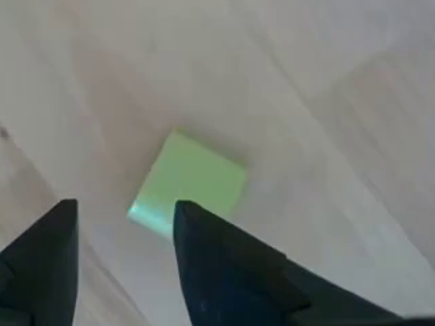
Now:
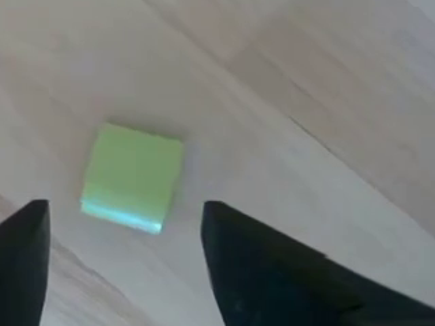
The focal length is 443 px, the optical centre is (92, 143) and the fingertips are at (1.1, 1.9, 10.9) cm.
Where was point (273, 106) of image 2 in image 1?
[342, 150]
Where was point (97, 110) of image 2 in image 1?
[167, 116]
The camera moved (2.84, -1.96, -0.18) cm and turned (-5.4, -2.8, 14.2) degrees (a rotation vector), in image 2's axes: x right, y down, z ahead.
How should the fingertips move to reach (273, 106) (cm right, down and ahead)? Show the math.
In image 1: (342, 150)
Lens distortion: small
Without the rotation = (342, 150) rotated by (5.4, 2.8, -14.2) degrees = (362, 41)
Shift in x = 362 − 273 = 89 px
Pixels from centre = 362 − 92 = 270 px
Depth = (focal length × move right − pixels from centre × move ahead) ÷ shift = (443 × 2.84 − 270 × (-0.18)) ÷ 89 = (1258.12 − (-48.6)) ÷ 89 = 1306.72 ÷ 89 = 14.7 cm
Right of the camera = (x − centre x) × depth ÷ focal length = (273 − 92) × 14.7 ÷ 443 = 6.0 cm
Down from the camera = (y − centre y) × depth ÷ focal length = (106 − 143) × 14.7 ÷ 443 = -1.2 cm
From the fingertips = (right, down, depth) − fingertips = (6.0, -1.2, 14.7) − (1.1, 1.9, 10.9) = (4.9, -3.1, 3.8) cm
Would the fingertips close on that exact spot? no
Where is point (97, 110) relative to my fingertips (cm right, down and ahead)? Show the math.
In image 1: (167, 116)
Lens distortion: small
Without the rotation = (167, 116) rotated by (5.4, 2.8, -14.2) degrees = (176, 53)
Shift in x = 176 − 97 = 79 px
Pixels from centre = 176 − 92 = 84 px
Depth = (focal length × move right − pixels from centre × move ahead) ÷ shift = (443 × 2.84 − 84 × (-0.18)) ÷ 79 = (1258.12 − (-15.12)) ÷ 79 = 1273.24 ÷ 79 = 16.1 cm
Right of the camera = (x − centre x) × depth ÷ focal length = (97 − 92) × 16.1 ÷ 443 = 0.2 cm
Down from the camera = (y − centre y) × depth ÷ focal length = (110 − 143) × 16.1 ÷ 443 = -1.2 cm
From the fingertips = (right, down, depth) − fingertips = (0.2, -1.2, 16.1) − (1.1, 1.9, 10.9) = (-0.9, -3.1, 5.2) cm
Would the fingertips close on that exact spot? no
